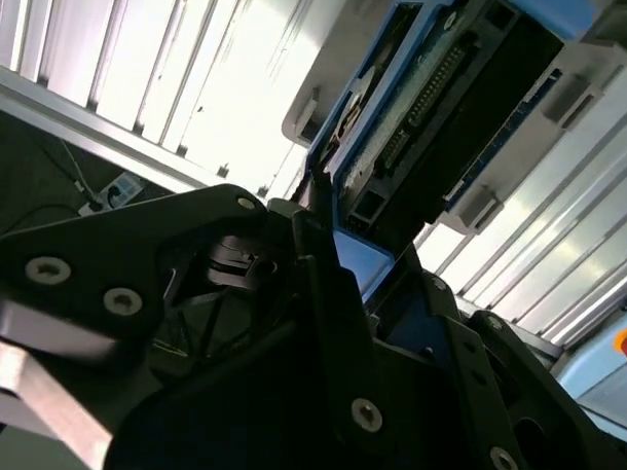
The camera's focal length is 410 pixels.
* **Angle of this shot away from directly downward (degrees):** 30
